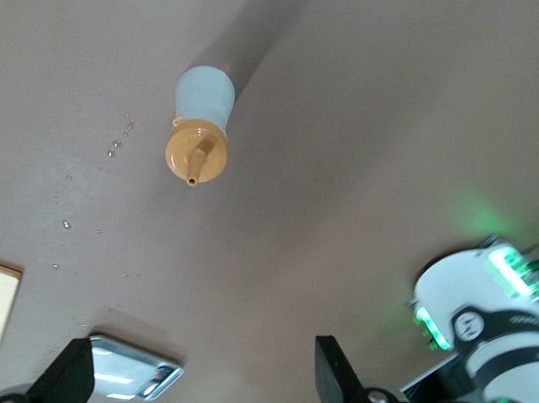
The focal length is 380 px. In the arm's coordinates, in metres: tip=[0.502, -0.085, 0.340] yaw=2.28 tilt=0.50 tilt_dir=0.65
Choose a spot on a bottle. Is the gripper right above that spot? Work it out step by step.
Bottle: pixel (200, 116)
Going straight down, the gripper lands at: (220, 146)
Offset right in the picture ≈ -0.018 m
Offset up in the picture ≈ 0.017 m
Picture right, in the arm's axes = (cos(yaw), sin(yaw)) = (cos(2.28), sin(2.28)) = (-0.651, 0.759)
Picture up, in the arm's axes = (-sin(yaw), cos(yaw)) = (-0.759, -0.651)
Move = offset right · picture right + offset up · picture up = -0.018 · (-0.651, 0.759) + 0.017 · (-0.759, -0.651) = (-0.001, -0.025) m
Target = tip + move = (0.502, -0.085) + (-0.001, -0.025) = (0.501, -0.110) m
Distance to move = √((-0.001)² + (-0.025)²) = 0.025 m
Lined up (within 0.02 m)? 0.025 ≥ 0.02, so no
